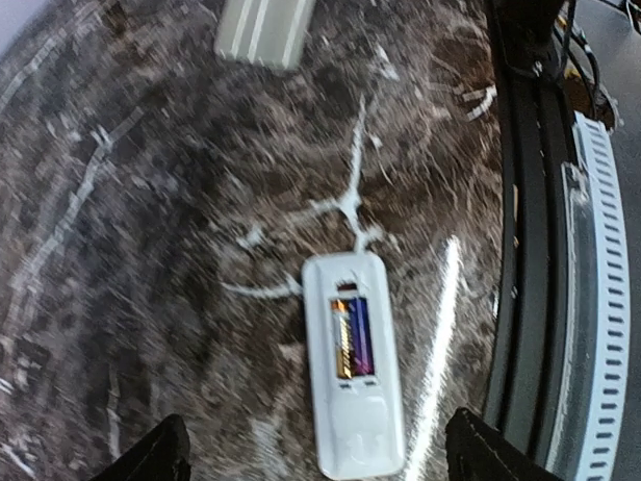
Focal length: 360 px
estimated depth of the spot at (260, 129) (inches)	10.5
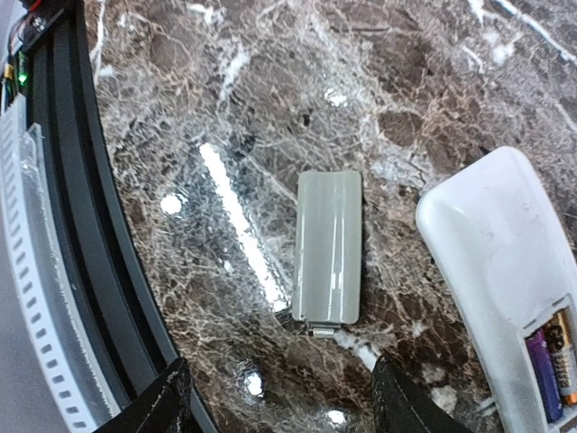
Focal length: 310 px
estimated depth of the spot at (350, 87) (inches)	4.6
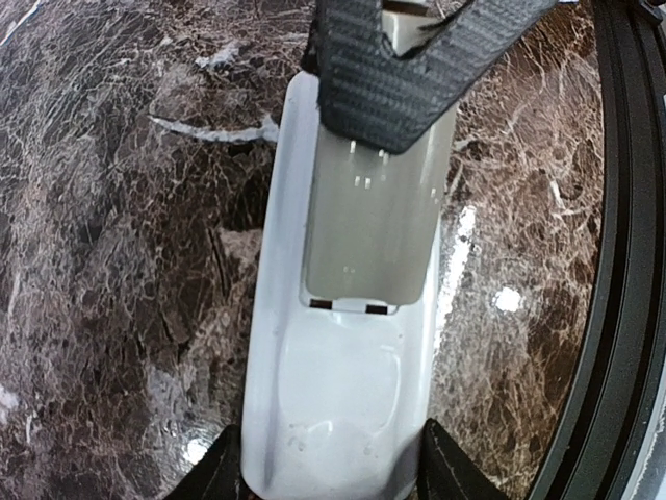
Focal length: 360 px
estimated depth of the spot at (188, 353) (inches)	4.0
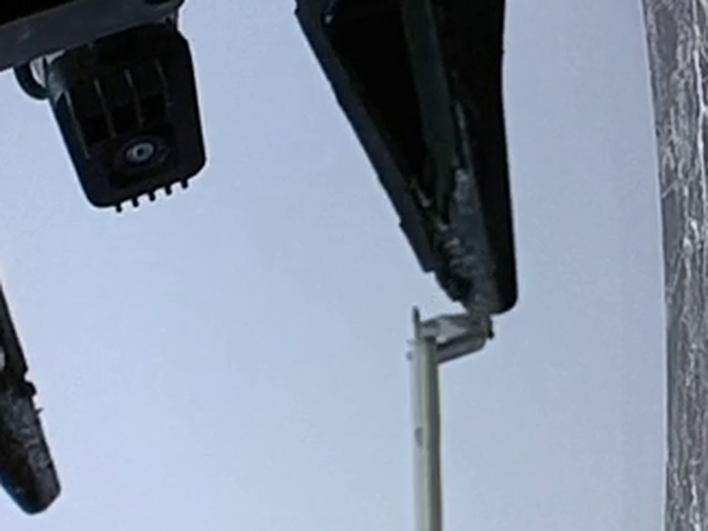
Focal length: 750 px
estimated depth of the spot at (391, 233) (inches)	29.2
